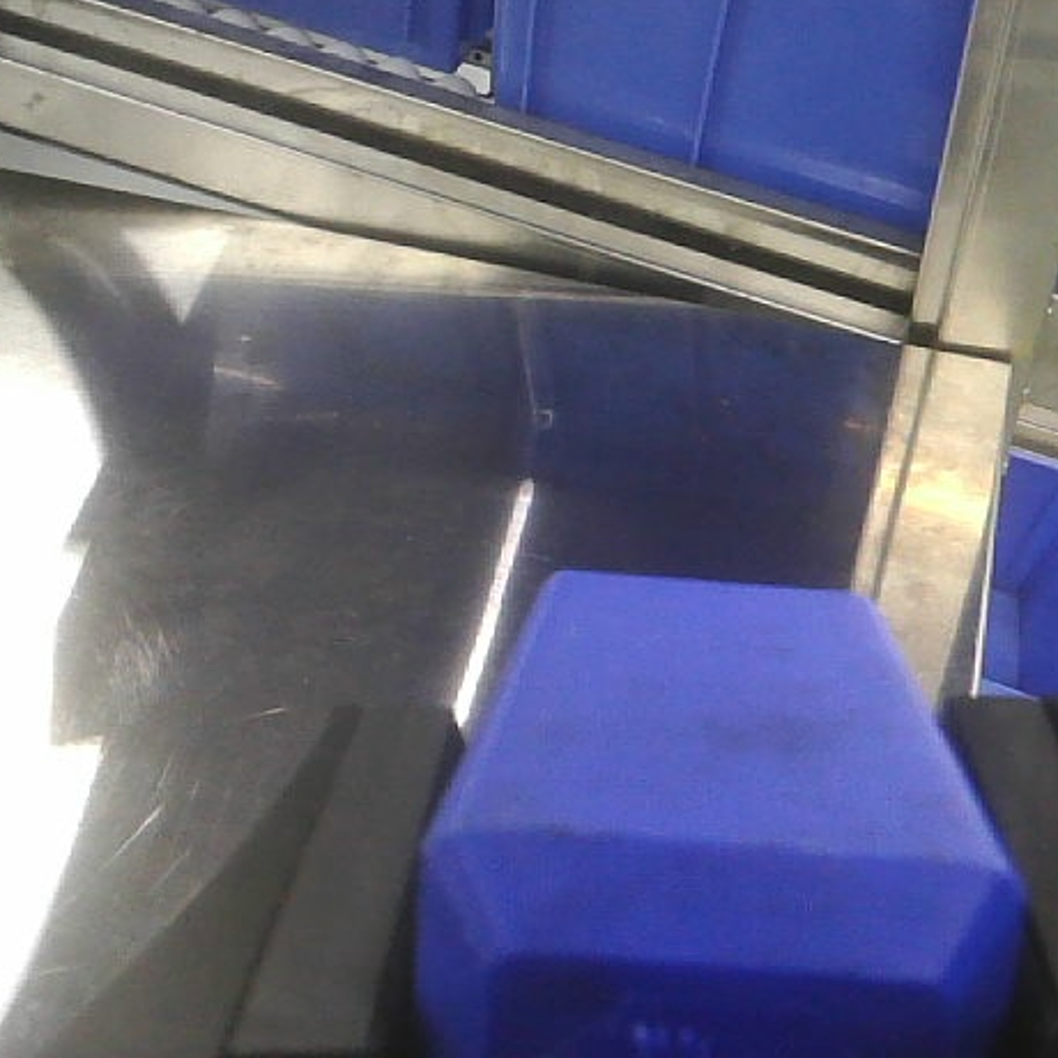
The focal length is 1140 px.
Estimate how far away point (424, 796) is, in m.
0.09
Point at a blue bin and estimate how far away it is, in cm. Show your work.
Location: (714, 840)
Opposite edges: (438, 815), (983, 815)
Size in pixels = 983 - 438 = 545 px
True size: about 3.8 cm
Depth = focal length * true size / size in pixels = 1140 * 3.8 / 545 = 7.9 cm
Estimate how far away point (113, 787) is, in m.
0.33
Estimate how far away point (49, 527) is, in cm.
42.2
